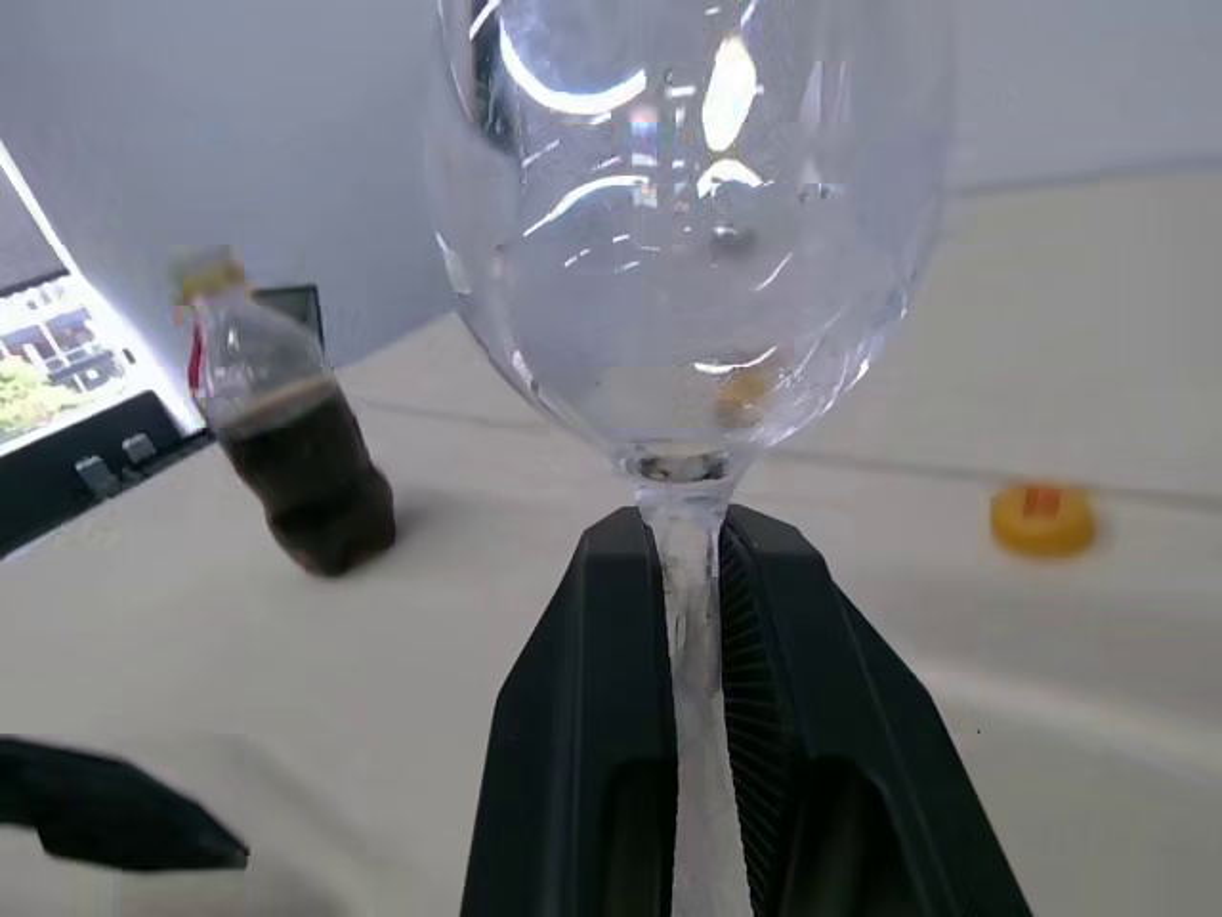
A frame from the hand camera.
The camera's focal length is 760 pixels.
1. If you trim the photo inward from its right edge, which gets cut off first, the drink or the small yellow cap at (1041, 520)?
The small yellow cap
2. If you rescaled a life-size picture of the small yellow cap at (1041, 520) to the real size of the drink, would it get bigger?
Yes
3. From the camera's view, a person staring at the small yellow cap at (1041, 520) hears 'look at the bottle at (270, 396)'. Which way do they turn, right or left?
Left
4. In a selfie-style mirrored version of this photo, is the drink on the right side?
Yes
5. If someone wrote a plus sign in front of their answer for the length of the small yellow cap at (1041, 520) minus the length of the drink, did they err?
Yes
